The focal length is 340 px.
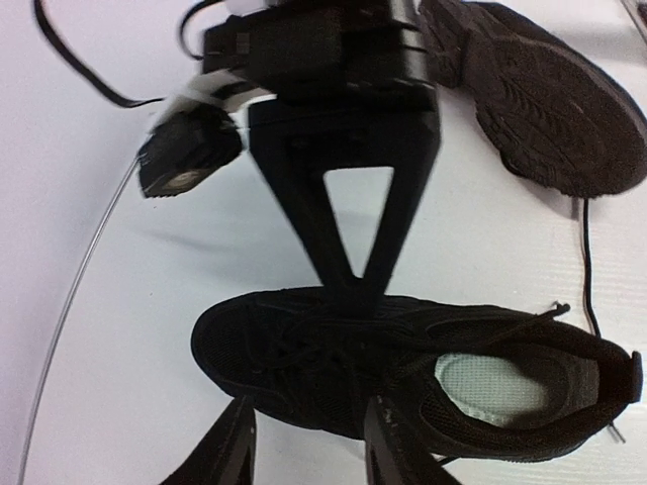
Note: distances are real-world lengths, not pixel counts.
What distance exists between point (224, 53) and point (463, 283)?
22.0 centimetres

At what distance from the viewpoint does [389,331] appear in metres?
0.145

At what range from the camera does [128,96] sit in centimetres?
48.7

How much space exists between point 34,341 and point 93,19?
0.501m

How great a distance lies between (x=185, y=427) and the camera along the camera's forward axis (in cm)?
26.1

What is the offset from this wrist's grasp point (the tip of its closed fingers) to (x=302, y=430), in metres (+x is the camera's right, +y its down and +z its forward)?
(-0.009, 0.093, 0.135)

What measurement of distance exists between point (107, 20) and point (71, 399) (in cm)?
56.1

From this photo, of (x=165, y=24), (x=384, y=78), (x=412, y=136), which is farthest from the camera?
(x=165, y=24)

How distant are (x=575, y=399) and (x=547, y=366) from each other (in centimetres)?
2.6

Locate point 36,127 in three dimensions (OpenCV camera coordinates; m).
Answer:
(-0.388, -0.151, 0.355)

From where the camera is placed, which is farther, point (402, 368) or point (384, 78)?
point (402, 368)

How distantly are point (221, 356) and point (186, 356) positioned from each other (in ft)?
0.365

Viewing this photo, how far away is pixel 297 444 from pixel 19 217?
45.1 centimetres

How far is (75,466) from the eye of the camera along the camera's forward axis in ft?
0.910

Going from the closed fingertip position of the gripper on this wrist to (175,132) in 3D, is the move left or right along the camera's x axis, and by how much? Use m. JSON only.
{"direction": "left", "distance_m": 0.061}

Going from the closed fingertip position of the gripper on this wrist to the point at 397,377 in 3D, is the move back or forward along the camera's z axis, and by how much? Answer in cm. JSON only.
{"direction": "forward", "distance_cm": 4.0}

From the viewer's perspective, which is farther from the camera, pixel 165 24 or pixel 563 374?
pixel 165 24

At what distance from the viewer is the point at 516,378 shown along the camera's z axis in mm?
154

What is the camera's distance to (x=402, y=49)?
0.234 feet

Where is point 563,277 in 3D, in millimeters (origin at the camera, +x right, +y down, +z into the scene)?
(184, 30, 208)

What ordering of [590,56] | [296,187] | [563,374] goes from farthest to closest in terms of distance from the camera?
1. [590,56]
2. [563,374]
3. [296,187]

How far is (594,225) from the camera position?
0.693ft

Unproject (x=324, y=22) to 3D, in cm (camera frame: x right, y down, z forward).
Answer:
(0.2, -5.3, 7.4)

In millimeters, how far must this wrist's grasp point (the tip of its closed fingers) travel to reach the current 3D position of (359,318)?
44

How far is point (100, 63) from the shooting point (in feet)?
1.386

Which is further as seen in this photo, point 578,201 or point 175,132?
point 578,201

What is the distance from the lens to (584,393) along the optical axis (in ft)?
0.424
